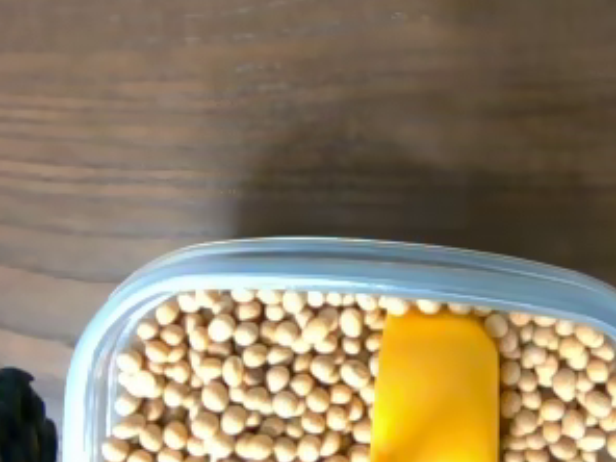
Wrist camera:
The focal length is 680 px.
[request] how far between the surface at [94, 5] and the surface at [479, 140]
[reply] Best guess: 143 mm.
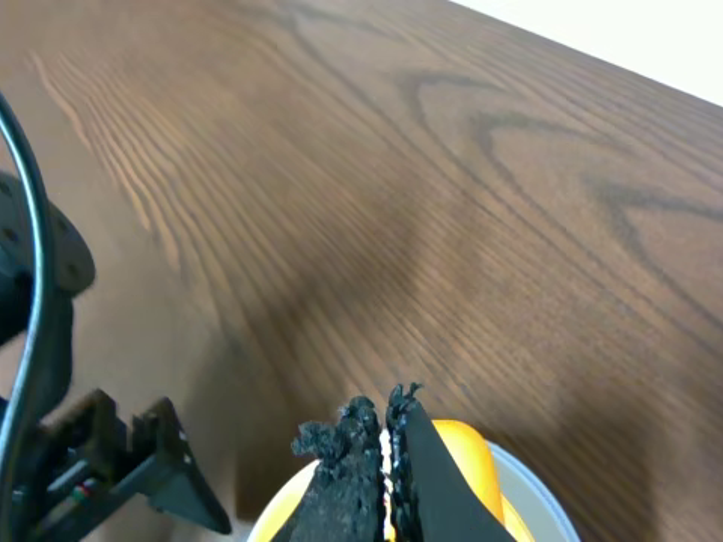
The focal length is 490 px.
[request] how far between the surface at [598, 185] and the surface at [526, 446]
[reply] Best guess: 176 mm.
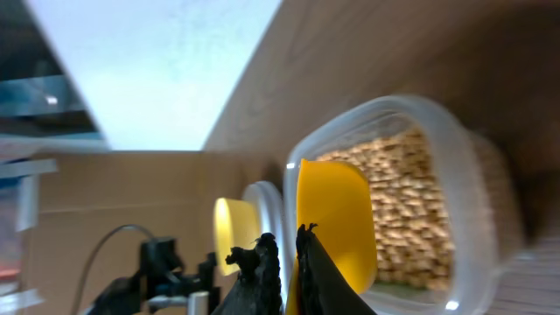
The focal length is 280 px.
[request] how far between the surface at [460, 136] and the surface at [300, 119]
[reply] Best guess: 279 mm.
